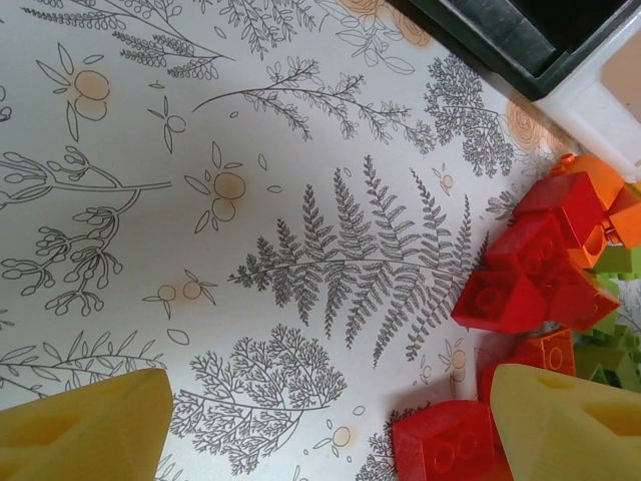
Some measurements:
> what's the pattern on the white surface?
it has dark line drawings of ferns, leafy sprigs and berries, with some soft orange touches.
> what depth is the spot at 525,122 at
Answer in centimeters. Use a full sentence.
By my estimate, the spot at 525,122 is 26.2 cm from the camera.
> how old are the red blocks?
i can't tell how old they are from a photo.
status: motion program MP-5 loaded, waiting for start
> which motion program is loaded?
MP-5
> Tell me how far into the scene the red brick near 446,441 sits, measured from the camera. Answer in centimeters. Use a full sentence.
The camera is separated from the red brick near 446,441 by 17.8 cm.
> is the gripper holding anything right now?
no, nothing between the fingers
